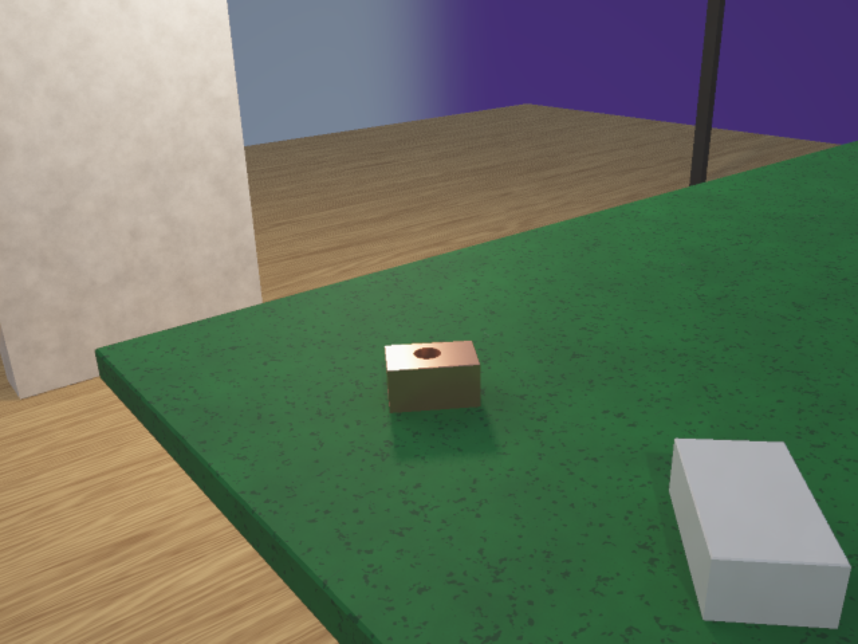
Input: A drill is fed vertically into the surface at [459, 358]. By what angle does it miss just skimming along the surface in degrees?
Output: 89
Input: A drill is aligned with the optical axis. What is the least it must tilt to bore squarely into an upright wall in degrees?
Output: 23
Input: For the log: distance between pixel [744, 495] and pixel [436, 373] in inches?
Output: 9
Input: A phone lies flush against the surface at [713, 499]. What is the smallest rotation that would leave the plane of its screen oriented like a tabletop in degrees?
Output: 0
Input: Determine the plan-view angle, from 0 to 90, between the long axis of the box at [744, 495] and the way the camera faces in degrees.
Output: 8
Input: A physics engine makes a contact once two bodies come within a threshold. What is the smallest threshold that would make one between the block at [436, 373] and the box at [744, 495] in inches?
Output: 6
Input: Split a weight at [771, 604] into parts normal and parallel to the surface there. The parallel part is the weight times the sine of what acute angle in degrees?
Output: 90
